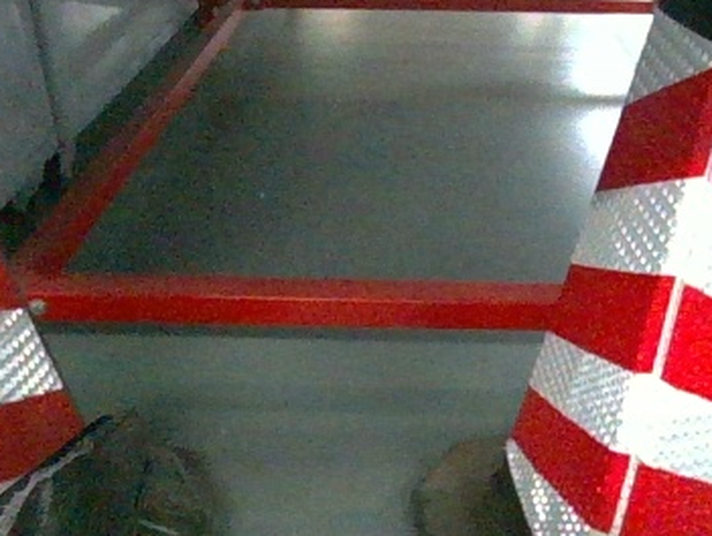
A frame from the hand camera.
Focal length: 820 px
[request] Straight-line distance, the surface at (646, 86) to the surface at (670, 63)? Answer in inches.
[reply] About 1.2 in.
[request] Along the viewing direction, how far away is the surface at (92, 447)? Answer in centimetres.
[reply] About 9.0 cm.
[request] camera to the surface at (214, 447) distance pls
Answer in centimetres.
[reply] About 90.0 cm.
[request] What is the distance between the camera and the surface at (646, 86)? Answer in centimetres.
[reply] About 50.8 cm.
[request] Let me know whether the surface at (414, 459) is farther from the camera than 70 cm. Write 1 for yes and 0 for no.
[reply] 1
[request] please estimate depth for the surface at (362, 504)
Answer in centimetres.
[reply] About 82.3 cm.
